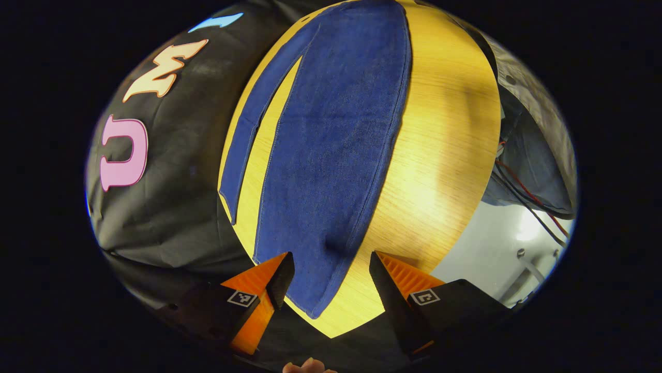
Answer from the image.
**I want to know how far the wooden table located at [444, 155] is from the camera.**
0.100 metres

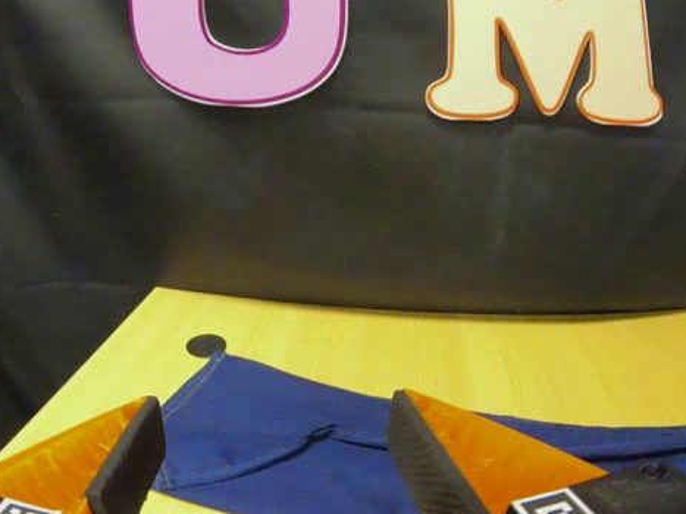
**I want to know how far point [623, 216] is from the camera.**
0.587 metres

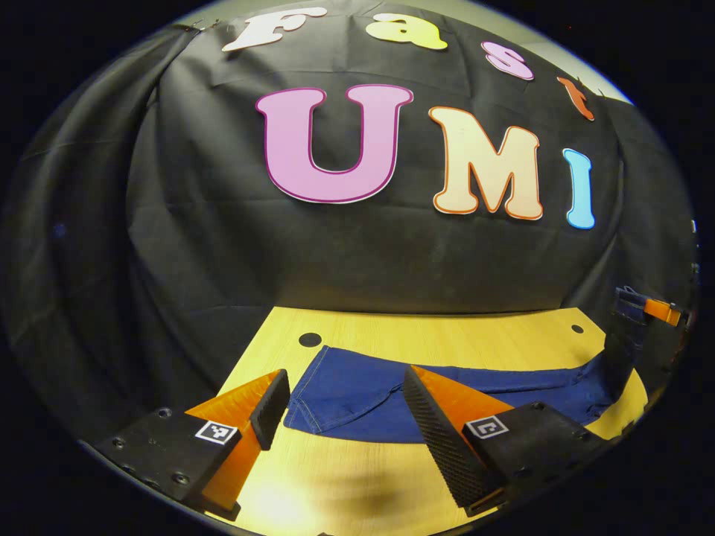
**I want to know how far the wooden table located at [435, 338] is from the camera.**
0.531 metres

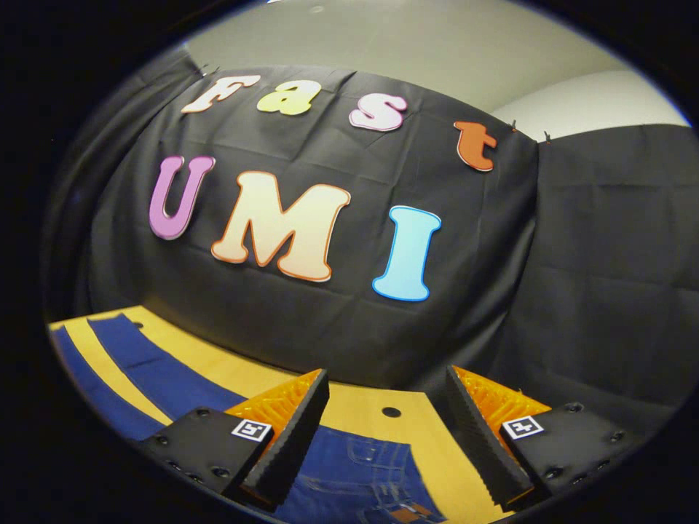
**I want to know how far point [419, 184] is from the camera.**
0.798 metres

